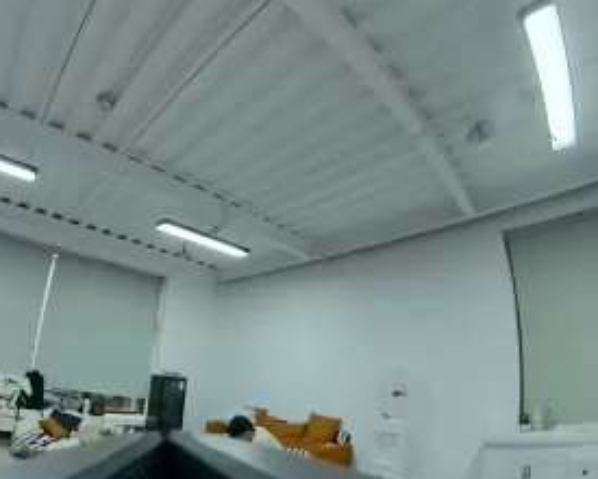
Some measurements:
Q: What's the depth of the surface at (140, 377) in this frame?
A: I'd estimate 4.05 m.
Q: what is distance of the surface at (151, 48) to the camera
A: I'd estimate 1.61 m.
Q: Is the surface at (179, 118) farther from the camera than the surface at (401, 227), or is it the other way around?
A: It would be the surface at (401, 227).
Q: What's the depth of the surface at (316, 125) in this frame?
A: Somewhere near 2.40 m.
